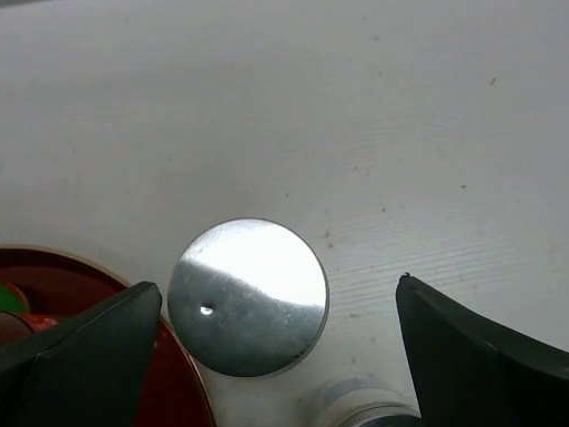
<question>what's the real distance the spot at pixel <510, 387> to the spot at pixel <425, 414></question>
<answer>About 5.4 cm.</answer>
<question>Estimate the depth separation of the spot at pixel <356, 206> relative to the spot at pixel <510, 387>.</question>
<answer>Looks like 24.5 cm.</answer>
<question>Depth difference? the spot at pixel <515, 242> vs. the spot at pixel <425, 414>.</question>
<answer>18.5 cm, approximately.</answer>
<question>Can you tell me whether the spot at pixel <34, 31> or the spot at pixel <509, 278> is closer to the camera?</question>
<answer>Pretty sure it's the spot at pixel <509, 278>.</answer>
